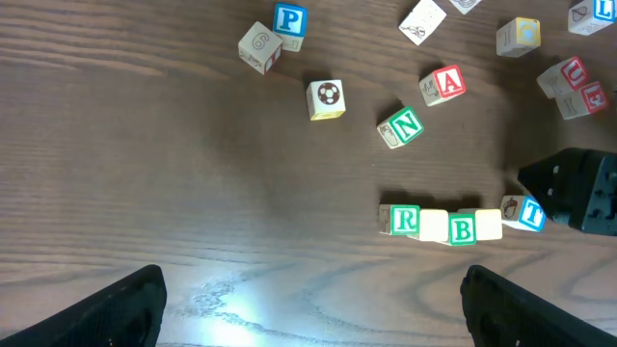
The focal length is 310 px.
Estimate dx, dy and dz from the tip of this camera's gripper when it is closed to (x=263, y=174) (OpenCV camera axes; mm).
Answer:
(-46, -33, 215)

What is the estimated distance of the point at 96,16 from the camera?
296 mm

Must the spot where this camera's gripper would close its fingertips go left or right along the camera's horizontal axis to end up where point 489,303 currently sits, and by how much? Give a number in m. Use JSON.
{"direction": "right", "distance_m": 0.046}

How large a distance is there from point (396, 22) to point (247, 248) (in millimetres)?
290

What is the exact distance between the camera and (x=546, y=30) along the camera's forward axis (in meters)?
0.38

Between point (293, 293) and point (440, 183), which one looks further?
point (440, 183)

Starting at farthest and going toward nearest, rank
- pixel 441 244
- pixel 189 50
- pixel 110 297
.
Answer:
pixel 441 244 → pixel 189 50 → pixel 110 297

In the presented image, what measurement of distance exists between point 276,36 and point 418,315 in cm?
31.4

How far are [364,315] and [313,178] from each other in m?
0.15

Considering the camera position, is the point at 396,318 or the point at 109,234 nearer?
the point at 109,234

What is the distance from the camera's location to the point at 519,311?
2.64 inches

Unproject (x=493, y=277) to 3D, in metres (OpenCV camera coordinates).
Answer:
(0.048, 0.027, 0.081)

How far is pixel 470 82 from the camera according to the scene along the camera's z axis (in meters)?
0.36

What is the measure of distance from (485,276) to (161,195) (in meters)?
0.28

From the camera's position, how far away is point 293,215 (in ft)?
1.02

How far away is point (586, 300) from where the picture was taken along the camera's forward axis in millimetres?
360

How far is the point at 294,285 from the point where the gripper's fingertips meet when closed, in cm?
22.6

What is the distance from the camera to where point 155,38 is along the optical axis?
303 millimetres

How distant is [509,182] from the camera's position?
35.5 centimetres

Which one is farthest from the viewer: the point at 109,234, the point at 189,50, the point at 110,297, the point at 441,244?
the point at 441,244

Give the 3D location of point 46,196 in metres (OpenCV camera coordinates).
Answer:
(-0.237, 0.020, 0.278)

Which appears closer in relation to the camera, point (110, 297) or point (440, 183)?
point (110, 297)

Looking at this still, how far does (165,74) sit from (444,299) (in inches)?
14.44

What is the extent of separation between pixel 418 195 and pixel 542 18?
27.4 cm

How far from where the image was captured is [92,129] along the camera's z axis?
28.8 centimetres

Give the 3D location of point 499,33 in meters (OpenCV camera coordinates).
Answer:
(0.220, -0.164, 0.360)

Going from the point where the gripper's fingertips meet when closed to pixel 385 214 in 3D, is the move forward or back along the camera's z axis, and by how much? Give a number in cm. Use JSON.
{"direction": "forward", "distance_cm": 21.1}
